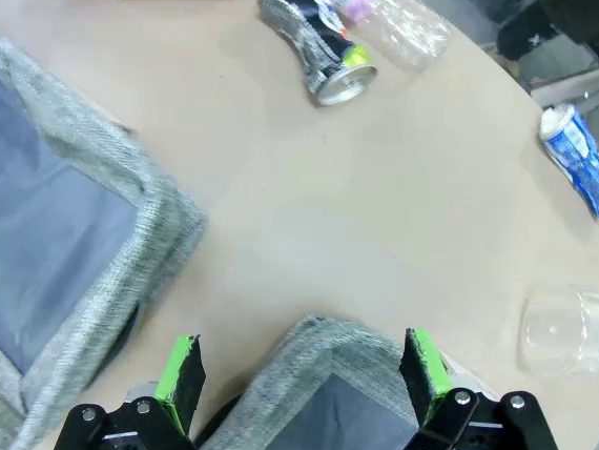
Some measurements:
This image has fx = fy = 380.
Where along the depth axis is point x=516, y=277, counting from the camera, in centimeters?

roughly 29.9 centimeters

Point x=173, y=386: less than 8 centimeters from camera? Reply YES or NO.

NO

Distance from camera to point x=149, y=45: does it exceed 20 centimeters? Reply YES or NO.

YES

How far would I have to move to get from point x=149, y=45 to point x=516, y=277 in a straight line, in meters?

roughly 0.381 meters

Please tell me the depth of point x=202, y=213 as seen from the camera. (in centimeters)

roughly 26.4 centimeters

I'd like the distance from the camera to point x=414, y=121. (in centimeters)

roughly 30.7 centimeters

